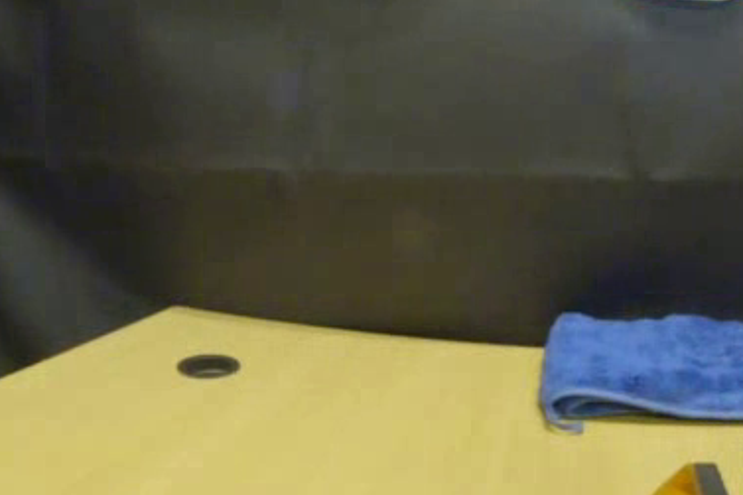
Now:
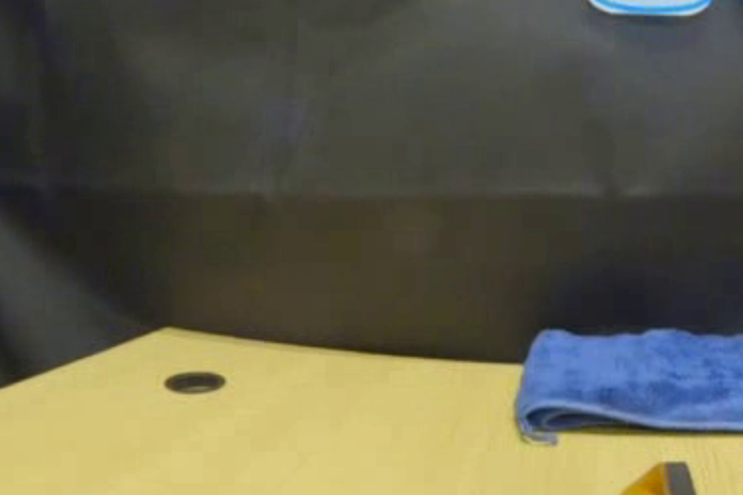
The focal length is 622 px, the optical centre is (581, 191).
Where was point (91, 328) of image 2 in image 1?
[98, 308]
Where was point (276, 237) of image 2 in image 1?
[293, 216]
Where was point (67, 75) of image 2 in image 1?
[77, 49]
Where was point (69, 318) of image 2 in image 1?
[75, 298]
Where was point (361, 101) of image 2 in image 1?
[384, 78]
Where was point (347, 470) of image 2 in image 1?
[374, 459]
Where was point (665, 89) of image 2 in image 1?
[694, 74]
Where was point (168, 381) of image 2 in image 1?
[180, 365]
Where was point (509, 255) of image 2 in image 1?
[532, 238]
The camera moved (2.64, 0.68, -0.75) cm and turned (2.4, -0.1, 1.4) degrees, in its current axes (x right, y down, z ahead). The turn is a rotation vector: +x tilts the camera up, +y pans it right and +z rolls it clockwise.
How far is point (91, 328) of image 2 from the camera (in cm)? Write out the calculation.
In image 1: (98, 308)
Lens distortion: too large to triangulate
Depth ≈ 60.8 cm
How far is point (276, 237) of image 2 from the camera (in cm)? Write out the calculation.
In image 1: (293, 216)
Lens distortion: too large to triangulate
Depth ≈ 61.1 cm
